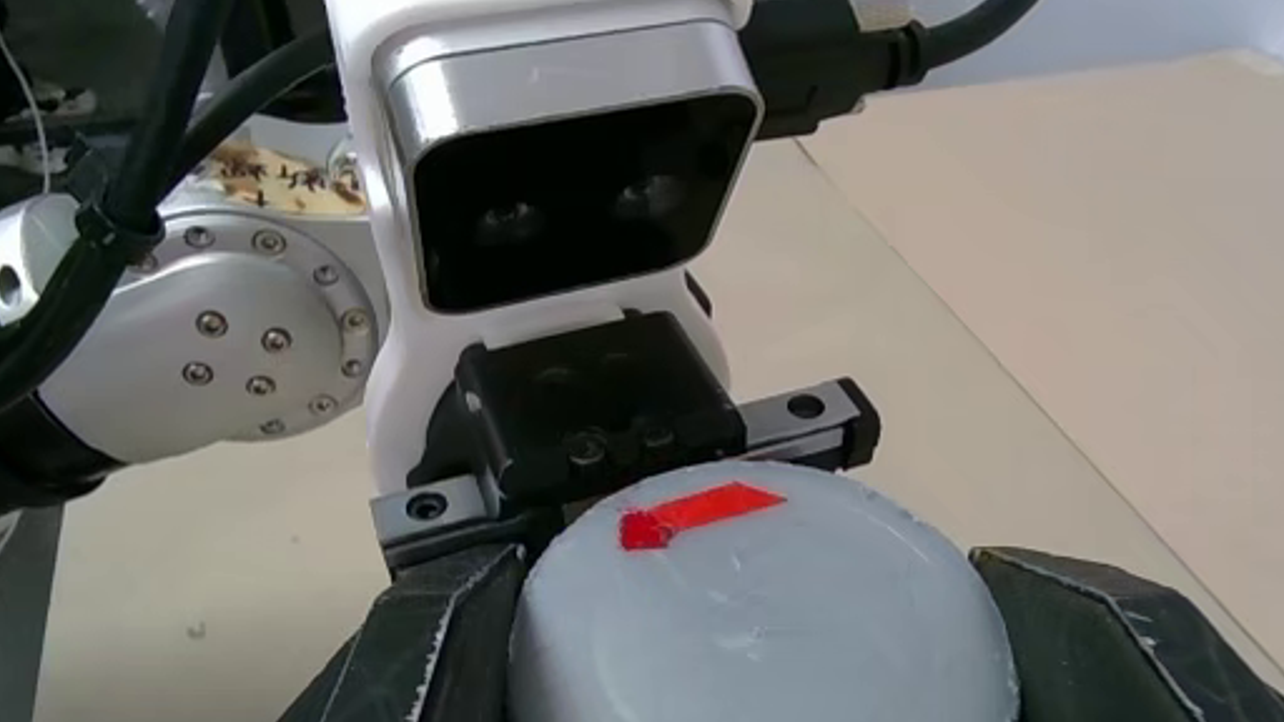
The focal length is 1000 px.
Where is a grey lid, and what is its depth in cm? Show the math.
Position in the image: (763, 710)
Endpoints: (510, 700), (1016, 700)
Span in pixels = 1016 - 510 = 506 px
True span ≈ 4.5 cm
Distance from the camera = focal length * true span / span in pixels = 1000 * 4.5 / 506 = 8.9 cm
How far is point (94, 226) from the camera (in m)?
0.13
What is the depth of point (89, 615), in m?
0.33
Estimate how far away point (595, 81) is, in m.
0.10
